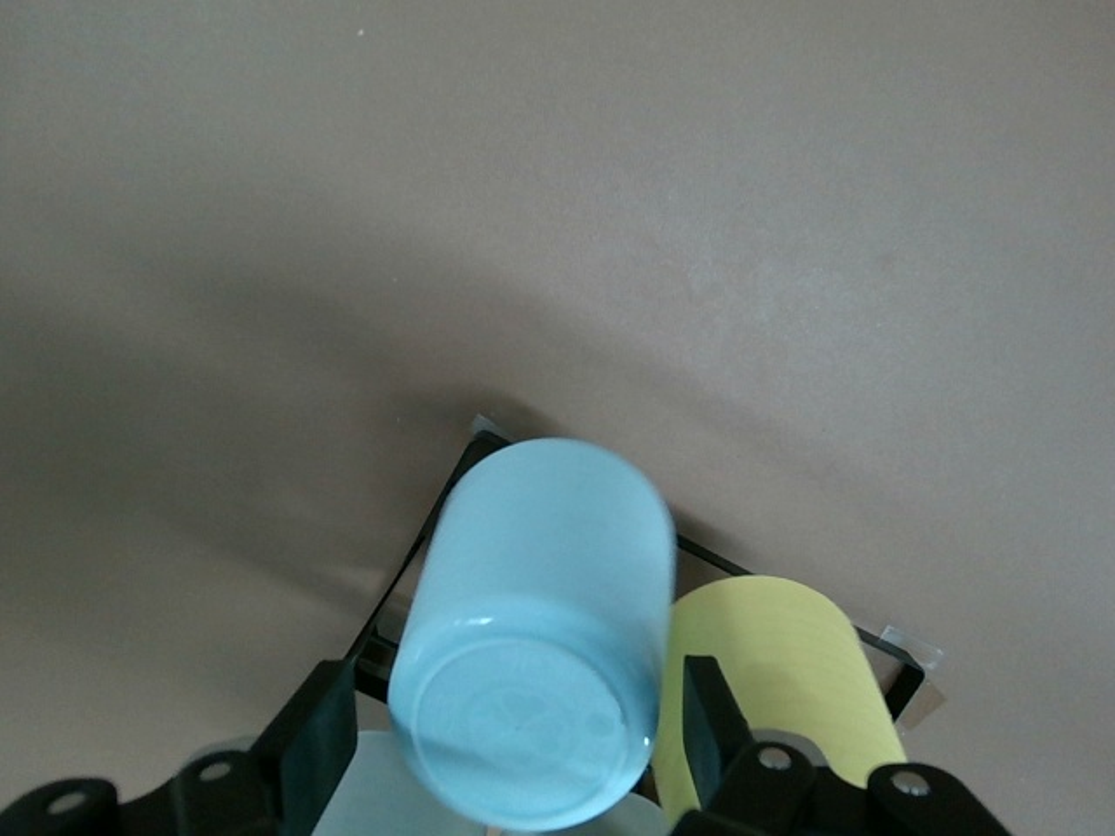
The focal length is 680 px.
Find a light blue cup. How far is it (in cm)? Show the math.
Position in the image: (528, 671)
Opposite edges: (412, 613), (663, 655)
Size in the image = √((663 - 412)² + (655 - 613)²) = 254 px
True size ≈ 5.9 cm
Depth = focal length × true size / size in the image = 680 × 5.9 / 254 = 15.8 cm
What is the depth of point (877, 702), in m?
0.20
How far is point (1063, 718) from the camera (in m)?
0.32
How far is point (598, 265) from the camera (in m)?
0.28
